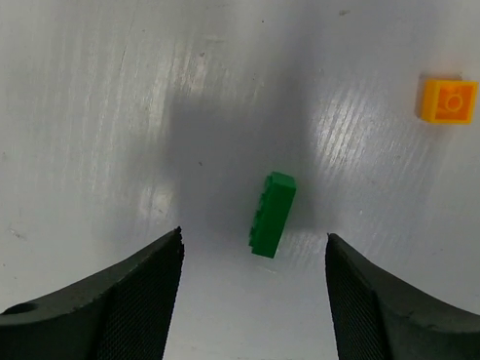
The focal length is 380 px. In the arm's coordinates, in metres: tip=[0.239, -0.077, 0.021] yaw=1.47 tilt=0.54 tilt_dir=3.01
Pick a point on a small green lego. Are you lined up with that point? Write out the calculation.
Small green lego: pixel (280, 187)
Where the gripper would land: (252, 235)
Error right in the picture ≈ 0.011 m
Error up in the picture ≈ 0.020 m
Picture right, in the arm's axes = (cos(yaw), sin(yaw)) = (cos(1.47), sin(1.47)) = (0.101, 0.995)
Picture up, in the arm's axes = (-sin(yaw), cos(yaw)) = (-0.995, 0.101)
Move = error right × picture right + error up × picture up = 0.011 × (0.101, 0.995) + 0.020 × (-0.995, 0.101) = (-0.019, 0.013) m
New position = tip + move = (0.239, -0.077) + (-0.019, 0.013) = (0.220, -0.064) m
Distance to move = √((-0.019)² + 0.013²) = 0.023 m
Lined up (within 0.02 m)? 0.023 ≥ 0.02, so no
